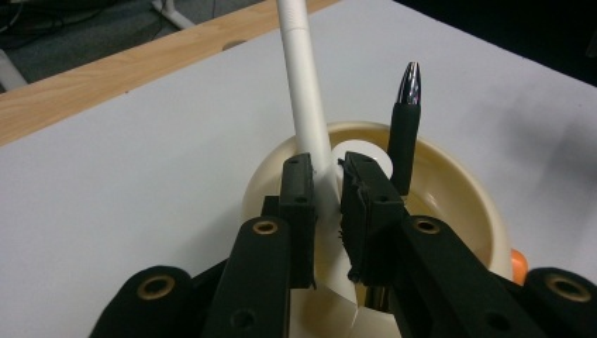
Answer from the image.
Between the white pen near (306, 85) and the spot at (363, 119), what's the distance? (Unit: centimetres) Answer in a sentence. The actual distance between the white pen near (306, 85) and the spot at (363, 119) is close to 19.2 centimeters.
Between the spot at (306, 247) and the spot at (72, 49), what's the distance? (Unit: centimetres) Answer in a sentence. The actual distance between the spot at (306, 247) and the spot at (72, 49) is close to 173.3 centimeters.
Between the spot at (289, 123) and the spot at (516, 196), what's the distance? (Unit: centimetres) Answer in a sentence. The actual distance between the spot at (289, 123) and the spot at (516, 196) is close to 20.0 centimeters.
Between the spot at (141, 166) and the spot at (137, 200), what's the distance? (Unit: centimetres) Answer in a sentence. The actual distance between the spot at (141, 166) and the spot at (137, 200) is close to 3.1 centimeters.
Depth check: which is nearer the camera, the spot at (137, 200) or the white pen near (306, 85)? Answer in a sentence. Depth-wise, of the spot at (137, 200) and the white pen near (306, 85), the nearer is the white pen near (306, 85).
quick check: the spot at (72, 49) or the spot at (363, 119) closer to cam? Answer in a sentence. Comparing the spot at (72, 49) and the spot at (363, 119), the smaller distance from the camera belongs to the spot at (363, 119).
Which object has the greater depth, the spot at (306, 247) or the spot at (141, 166)? Answer in a sentence. Between the spot at (306, 247) and the spot at (141, 166), the more distant from the lens is the spot at (141, 166).
What is the depth value of the spot at (289, 123)? (Unit: centimetres) Answer in a sentence. In this image, the depth of the spot at (289, 123) is roughly 27.8 centimeters.
